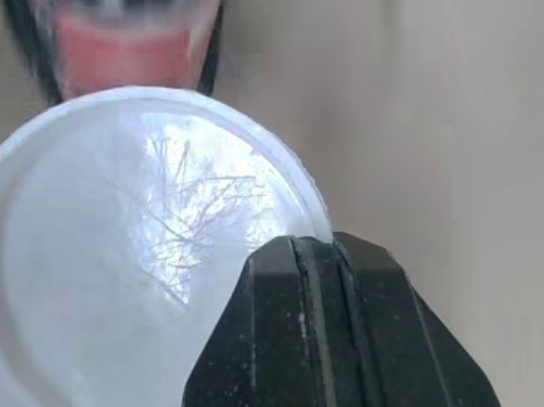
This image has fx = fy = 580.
<question>Less than 5.8 cm from the camera: is that where the surface at (202, 228) is? Yes or no?</question>
<answer>No</answer>
<question>Can you tell how far the surface at (295, 205) is from the camera? No need to be exact.</question>
<answer>11 cm</answer>
<question>Determine whether the surface at (162, 327) is positioned at a distance of less than 7.2 cm from the camera. Yes or no?</question>
<answer>No</answer>
<question>I want to know how far the surface at (107, 174) is from the camera. No need to be exact.</question>
<answer>11 cm</answer>
<question>Estimate the camera's range to the surface at (375, 326). No need to be exact.</question>
<answer>7 cm</answer>
<question>The surface at (295, 205) to the surface at (162, 327), how far? No need to be exact.</question>
<answer>3 cm</answer>
